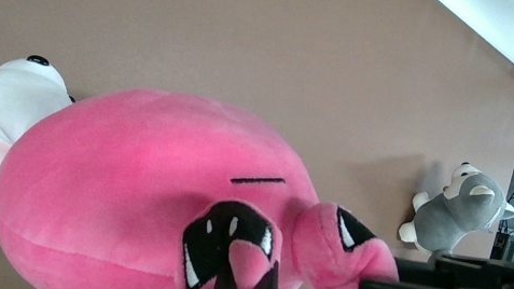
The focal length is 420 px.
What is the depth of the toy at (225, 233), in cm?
18.6
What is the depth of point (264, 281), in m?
0.14
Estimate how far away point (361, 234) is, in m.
0.18
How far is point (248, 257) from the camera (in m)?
0.14
